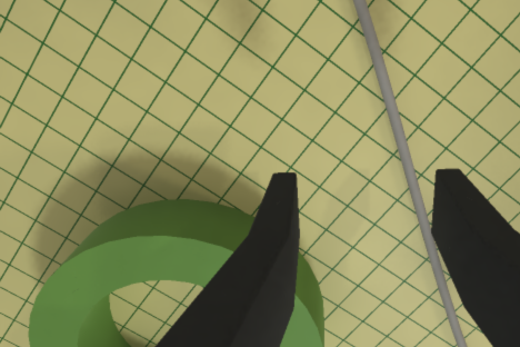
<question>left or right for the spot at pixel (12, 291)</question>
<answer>Left</answer>
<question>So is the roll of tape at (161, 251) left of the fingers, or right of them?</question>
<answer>Left</answer>
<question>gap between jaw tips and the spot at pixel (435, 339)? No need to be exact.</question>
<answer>Approx. 11 cm</answer>
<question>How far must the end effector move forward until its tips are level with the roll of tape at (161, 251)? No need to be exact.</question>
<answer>Approx. 2 cm</answer>
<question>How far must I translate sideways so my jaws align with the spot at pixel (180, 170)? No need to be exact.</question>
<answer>7 cm to the left</answer>
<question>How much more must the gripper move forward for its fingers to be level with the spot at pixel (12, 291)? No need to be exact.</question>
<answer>Approx. 5 cm</answer>
